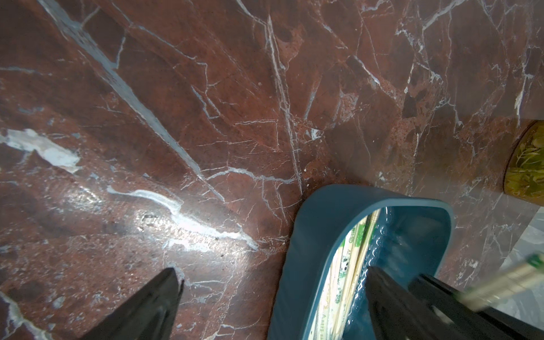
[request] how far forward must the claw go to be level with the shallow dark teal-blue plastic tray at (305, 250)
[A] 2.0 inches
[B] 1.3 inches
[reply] A
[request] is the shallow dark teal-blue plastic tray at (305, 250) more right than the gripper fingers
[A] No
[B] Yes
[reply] B
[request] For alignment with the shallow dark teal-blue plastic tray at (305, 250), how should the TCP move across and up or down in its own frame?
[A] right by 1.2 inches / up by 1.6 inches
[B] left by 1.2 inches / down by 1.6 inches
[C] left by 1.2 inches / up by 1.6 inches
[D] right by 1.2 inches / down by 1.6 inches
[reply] D
